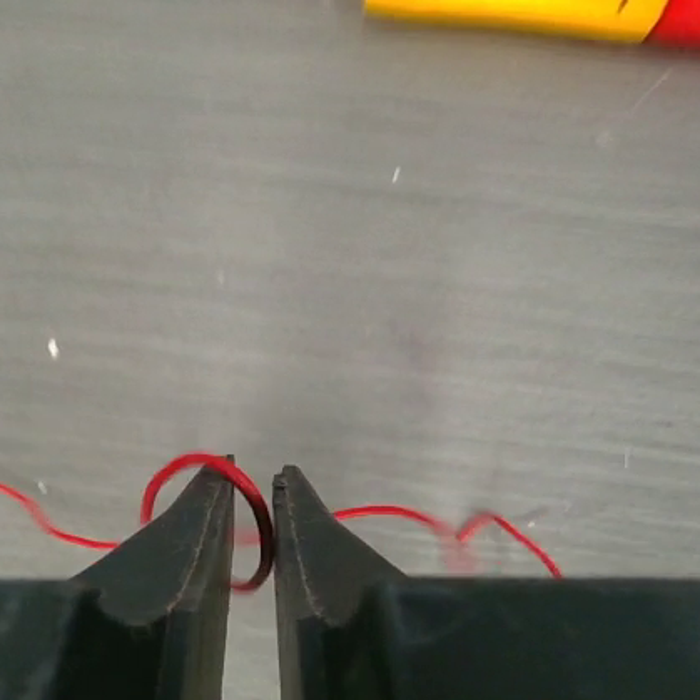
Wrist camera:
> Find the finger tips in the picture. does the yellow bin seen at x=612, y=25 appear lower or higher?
higher
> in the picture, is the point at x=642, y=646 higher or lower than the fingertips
lower
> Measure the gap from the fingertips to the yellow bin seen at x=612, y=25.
25.1 cm
